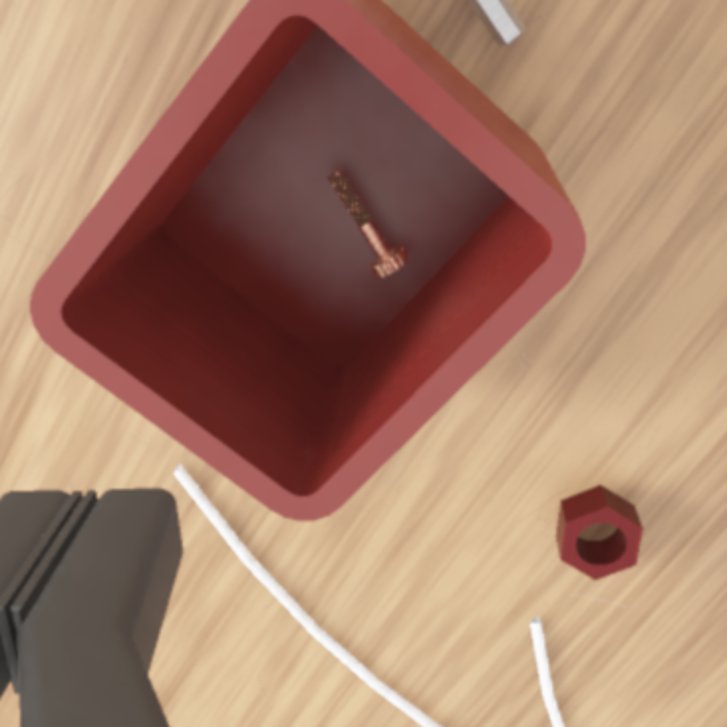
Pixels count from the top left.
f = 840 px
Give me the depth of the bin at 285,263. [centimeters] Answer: It's about 26.2 cm away.
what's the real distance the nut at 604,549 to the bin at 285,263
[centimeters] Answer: roughly 14.6 cm
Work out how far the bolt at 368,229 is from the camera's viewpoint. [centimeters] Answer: About 24.6 cm.
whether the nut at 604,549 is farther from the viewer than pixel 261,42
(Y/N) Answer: Y.
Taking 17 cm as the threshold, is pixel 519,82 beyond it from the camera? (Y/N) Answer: Y.
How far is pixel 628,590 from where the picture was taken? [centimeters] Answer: Pixel 628,590 sits about 30.5 cm away.
